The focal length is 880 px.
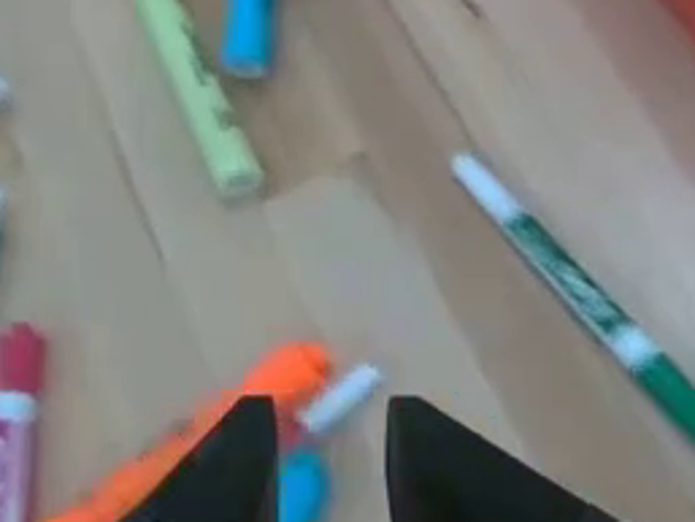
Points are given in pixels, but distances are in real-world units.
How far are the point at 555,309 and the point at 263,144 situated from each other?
0.411ft

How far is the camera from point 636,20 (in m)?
0.314

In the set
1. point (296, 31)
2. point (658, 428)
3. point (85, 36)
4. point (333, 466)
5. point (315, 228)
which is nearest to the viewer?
point (658, 428)

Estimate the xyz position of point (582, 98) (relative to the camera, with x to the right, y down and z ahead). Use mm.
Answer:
(79, -55, 310)

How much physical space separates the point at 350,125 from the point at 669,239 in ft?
0.383

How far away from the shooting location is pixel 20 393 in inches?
12.62

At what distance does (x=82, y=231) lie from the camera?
1.150 ft

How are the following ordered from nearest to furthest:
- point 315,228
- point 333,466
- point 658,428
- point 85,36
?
point 658,428 < point 333,466 < point 315,228 < point 85,36

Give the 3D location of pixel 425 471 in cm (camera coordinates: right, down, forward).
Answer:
(0.7, 2.1, 8.7)

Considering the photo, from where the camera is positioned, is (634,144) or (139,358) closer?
(634,144)

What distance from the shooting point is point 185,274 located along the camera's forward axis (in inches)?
13.07

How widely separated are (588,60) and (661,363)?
10.9 centimetres

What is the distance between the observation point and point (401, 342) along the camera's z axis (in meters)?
0.302

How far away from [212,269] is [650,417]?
0.159 meters

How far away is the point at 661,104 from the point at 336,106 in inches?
4.41

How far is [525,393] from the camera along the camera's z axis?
0.287m

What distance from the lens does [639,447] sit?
27.4 centimetres

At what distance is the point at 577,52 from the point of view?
0.316 m

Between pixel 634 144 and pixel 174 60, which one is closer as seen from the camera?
pixel 634 144

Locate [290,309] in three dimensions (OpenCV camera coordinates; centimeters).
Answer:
(-2.1, 1.8, 31.6)

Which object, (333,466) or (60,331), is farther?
(60,331)

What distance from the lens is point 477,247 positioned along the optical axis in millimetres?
305

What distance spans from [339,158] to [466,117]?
0.157 feet
